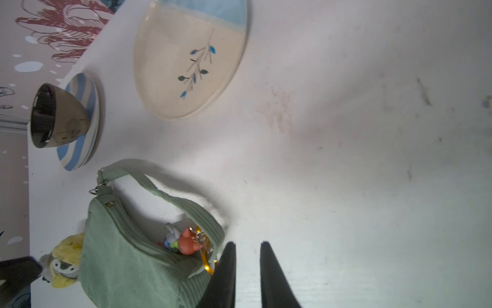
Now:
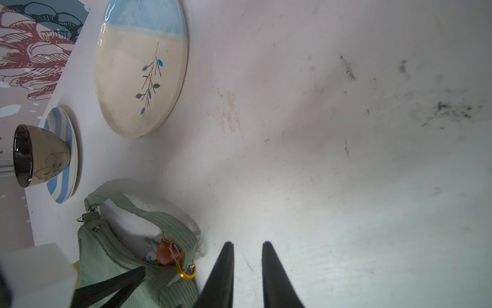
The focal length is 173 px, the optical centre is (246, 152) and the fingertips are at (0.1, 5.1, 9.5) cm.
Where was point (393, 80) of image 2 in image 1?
[473, 114]
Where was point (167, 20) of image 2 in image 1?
[228, 9]
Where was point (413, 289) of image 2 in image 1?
out of view
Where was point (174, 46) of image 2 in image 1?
[231, 36]
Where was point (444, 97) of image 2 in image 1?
out of view
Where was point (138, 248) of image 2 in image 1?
[152, 232]
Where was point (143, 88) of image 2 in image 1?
[188, 71]
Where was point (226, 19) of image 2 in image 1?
[294, 20]
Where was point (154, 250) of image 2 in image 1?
[175, 237]
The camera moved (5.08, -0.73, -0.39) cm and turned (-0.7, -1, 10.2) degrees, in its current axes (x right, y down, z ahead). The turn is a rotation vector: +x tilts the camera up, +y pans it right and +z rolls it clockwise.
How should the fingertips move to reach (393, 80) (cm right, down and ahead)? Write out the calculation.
In image 1: (473, 114)
Lens distortion: small
Without the rotation = (473, 114) rotated by (0.7, 1, -10.2) degrees = (471, 70)
Parallax in x = 471 - 393 = 78 px
Pixels from centre = 471 - 246 = 225 px
Depth = (focal length * move right - pixels from centre * move ahead) / parallax = (173 * 5.08 - 225 * (-0.39)) / 78 = (878.84 - (-87.75)) / 78 = 966.59 / 78 = 12.4 cm
Right of the camera ≈ 10.5 cm
Down from the camera ≈ -4.8 cm
Offset = (right, down, depth) - fingertips = (10.5, -4.8, 12.4) - (0.1, 5.1, 9.5) = (10.4, -9.9, 2.9) cm
Would closing now pinch that exact spot? no
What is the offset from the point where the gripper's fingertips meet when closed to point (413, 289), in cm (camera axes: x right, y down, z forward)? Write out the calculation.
In image 1: out of view, so can't triangulate
Depth ≈ 12.0 cm
Right of the camera ≈ 11.6 cm
Down from the camera ≈ 8.9 cm
Offset = (right, down, depth) - fingertips = (11.6, 8.9, 12.0) - (0.1, 5.1, 9.5) = (11.5, 3.8, 2.5) cm
Would closing now pinch that exact spot? no
